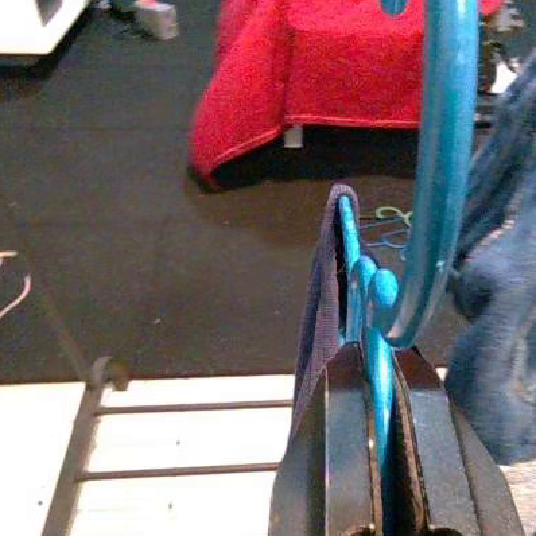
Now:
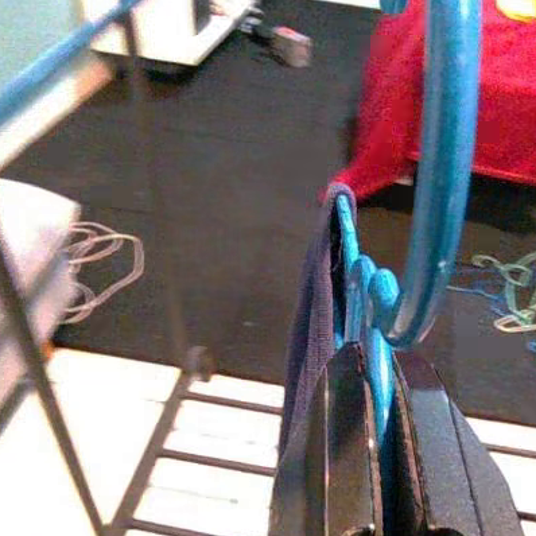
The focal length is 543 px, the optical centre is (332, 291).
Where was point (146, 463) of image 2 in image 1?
[64, 491]
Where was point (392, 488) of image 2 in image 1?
on the gripper
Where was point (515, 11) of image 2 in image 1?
out of view
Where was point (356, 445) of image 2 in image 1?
on the gripper
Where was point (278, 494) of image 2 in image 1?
on the gripper
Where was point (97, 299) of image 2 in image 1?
out of view
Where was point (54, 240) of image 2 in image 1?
out of view
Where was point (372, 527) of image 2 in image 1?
on the gripper
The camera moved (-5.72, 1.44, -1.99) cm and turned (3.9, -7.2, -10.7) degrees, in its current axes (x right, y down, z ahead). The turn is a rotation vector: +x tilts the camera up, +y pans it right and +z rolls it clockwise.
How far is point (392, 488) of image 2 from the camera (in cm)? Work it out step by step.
Match in image 1: it moves with the camera, so can't triangulate
Depth by eye ≈ 7.7 cm
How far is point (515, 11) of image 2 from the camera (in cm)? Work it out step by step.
Match in image 1: out of view, so can't triangulate
Depth by eye ≈ 134.9 cm
